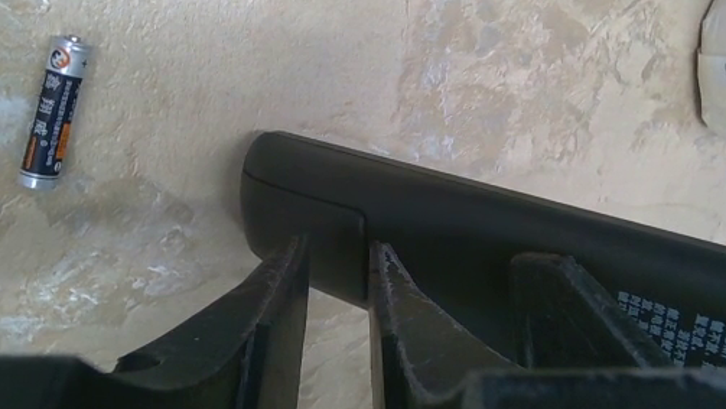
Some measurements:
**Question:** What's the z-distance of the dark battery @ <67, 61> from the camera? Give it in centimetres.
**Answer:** 15.1

